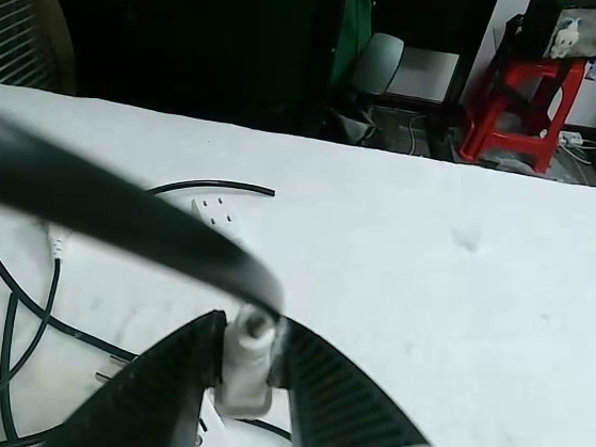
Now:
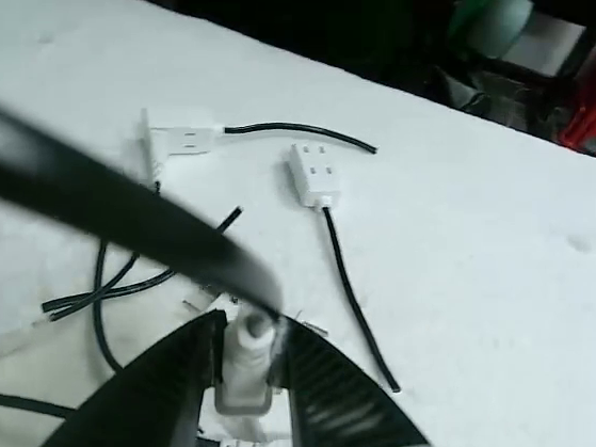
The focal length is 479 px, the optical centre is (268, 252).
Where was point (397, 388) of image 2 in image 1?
hidden
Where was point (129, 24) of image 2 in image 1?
[18, 111]
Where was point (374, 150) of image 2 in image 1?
[273, 193]
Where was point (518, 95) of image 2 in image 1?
[416, 123]
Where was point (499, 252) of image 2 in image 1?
[400, 267]
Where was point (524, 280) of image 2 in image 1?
[426, 288]
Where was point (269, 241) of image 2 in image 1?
[181, 296]
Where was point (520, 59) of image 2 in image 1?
[408, 90]
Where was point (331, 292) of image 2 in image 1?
hidden
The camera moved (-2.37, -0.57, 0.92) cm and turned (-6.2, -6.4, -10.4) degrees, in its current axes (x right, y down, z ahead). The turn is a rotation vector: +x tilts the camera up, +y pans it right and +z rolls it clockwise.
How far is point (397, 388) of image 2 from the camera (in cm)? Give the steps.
In image 1: hidden, so can't triangulate
Depth by eye ≈ 25.7 cm
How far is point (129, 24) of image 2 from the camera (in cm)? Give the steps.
In image 1: (18, 111)
Lens distortion: small
Without the rotation = (18, 111) rotated by (6.2, 6.4, 10.4) degrees = (107, 23)
Shift in x = 107 − 129 = -22 px
Pixels from centre = 107 − 268 = -161 px
Depth = (focal length × move right − pixels from centre × move ahead) ÷ shift = (479 × (-2.37) − (-161) × 0.92) ÷ (-22) = (-1135.23 − (-148.12)) ÷ (-22) = -987.11 ÷ (-22) = 44.9 cm
